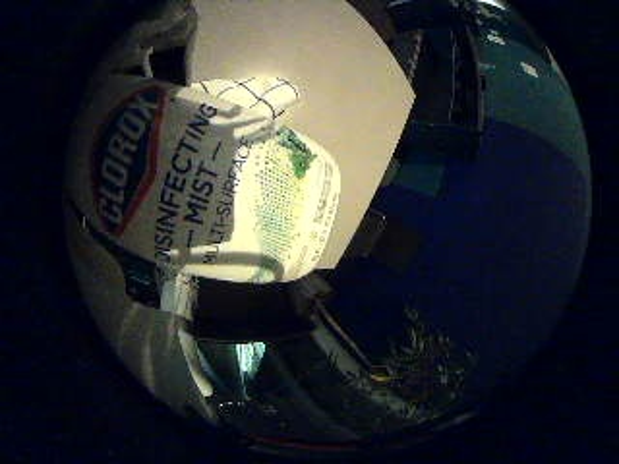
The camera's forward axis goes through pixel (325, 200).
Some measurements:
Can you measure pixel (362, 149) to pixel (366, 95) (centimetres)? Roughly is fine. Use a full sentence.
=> distance from pixel (362, 149) to pixel (366, 95) is roughly 17 cm
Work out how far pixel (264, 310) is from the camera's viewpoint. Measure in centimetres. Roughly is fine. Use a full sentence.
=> Seen from the camera, pixel (264, 310) lies at a depth of 133 cm.
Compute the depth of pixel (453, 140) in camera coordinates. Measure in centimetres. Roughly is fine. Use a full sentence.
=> The camera is separated from pixel (453, 140) by 86 cm.
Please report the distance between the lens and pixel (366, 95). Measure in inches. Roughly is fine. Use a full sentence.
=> The camera is separated from pixel (366, 95) by 14 in.
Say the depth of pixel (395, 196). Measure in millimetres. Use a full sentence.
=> Pixel (395, 196) appears at a camera distance of 1494 mm.
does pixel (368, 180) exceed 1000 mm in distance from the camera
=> no
